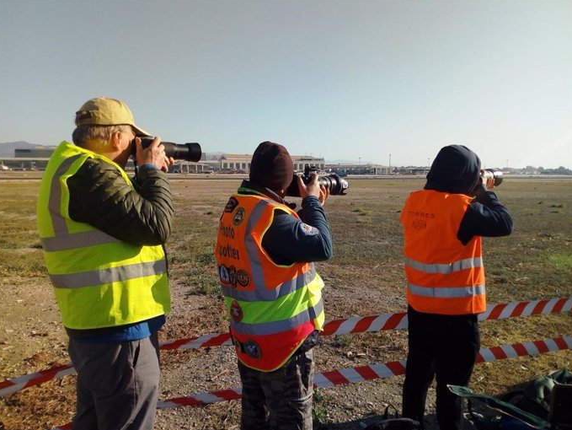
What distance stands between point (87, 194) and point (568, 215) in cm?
2365

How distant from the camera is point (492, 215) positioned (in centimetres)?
271

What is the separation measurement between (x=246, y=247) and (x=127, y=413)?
3.41ft

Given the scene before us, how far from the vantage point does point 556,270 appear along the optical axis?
8.95 m

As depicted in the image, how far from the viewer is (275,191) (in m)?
2.25

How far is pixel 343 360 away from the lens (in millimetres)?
4524

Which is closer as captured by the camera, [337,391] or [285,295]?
[285,295]

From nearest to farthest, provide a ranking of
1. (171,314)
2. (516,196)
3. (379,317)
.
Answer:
(379,317) → (171,314) → (516,196)

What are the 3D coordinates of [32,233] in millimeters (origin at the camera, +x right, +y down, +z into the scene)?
(-9344, 701, 13745)

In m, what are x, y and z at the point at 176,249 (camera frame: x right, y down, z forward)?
(-3.31, 1.03, 11.28)

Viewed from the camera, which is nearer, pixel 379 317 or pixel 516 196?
pixel 379 317

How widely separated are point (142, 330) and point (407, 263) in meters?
2.15

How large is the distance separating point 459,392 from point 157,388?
192 cm

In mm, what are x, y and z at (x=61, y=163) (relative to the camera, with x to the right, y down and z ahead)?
(-1099, -253, 1824)

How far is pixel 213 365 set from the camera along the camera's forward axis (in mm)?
4479

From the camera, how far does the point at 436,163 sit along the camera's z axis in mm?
2922

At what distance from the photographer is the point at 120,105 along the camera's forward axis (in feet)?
6.79

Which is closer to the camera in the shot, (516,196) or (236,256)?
(236,256)

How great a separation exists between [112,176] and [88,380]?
1.05m

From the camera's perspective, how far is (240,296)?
7.11 feet

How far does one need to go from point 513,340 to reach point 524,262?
18.2 feet

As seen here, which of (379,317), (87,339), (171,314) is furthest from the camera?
(171,314)

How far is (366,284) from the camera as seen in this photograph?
787 cm
